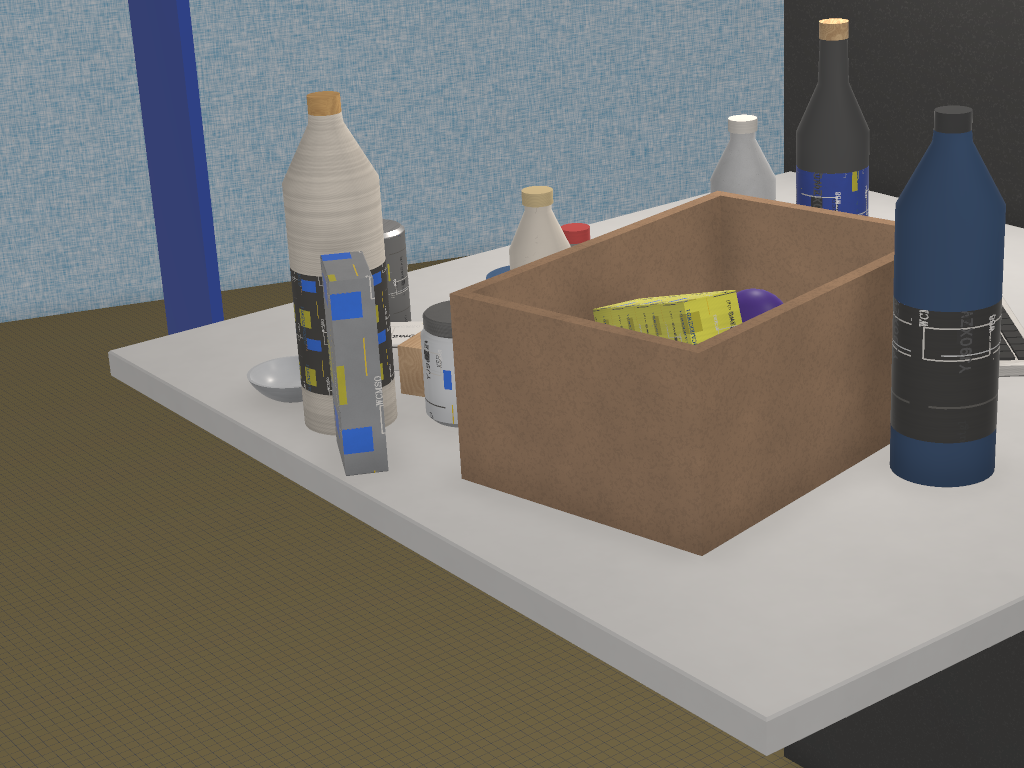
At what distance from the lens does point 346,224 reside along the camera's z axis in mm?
1706

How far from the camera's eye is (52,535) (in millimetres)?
3799

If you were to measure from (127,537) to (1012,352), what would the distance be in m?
2.311

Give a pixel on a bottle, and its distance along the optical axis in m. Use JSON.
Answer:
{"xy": [332, 225], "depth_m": 1.704}

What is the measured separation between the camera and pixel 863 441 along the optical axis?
1.658 meters

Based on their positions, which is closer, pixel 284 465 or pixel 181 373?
pixel 284 465

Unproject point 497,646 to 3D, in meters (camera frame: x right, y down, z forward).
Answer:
(-0.025, 0.450, 3.282)

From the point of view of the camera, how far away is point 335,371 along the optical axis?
1.667 metres

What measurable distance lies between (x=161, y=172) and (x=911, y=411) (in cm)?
304.4

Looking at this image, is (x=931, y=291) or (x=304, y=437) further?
(x=304, y=437)

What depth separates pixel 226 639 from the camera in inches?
132.11

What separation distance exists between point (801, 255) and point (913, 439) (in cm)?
27.4

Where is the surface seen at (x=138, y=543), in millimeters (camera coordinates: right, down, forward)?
(-731, 312, 3744)

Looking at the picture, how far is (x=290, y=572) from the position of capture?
11.780 feet

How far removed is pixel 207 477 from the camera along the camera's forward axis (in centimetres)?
403.3

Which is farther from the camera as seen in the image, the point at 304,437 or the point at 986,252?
the point at 304,437

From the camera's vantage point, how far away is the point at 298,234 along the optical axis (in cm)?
171.9

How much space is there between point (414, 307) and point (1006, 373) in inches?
25.69
